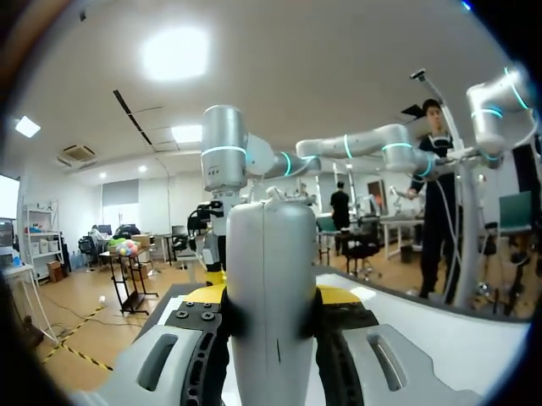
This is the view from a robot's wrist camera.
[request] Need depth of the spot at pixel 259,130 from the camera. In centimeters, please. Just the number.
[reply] 314.5
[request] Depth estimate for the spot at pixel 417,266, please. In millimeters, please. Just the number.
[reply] 2096
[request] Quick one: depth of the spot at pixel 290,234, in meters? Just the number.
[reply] 0.078
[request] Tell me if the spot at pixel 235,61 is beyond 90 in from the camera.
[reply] no
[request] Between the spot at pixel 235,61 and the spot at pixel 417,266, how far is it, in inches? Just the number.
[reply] 146.6
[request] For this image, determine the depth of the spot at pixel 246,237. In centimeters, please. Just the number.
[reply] 8.0
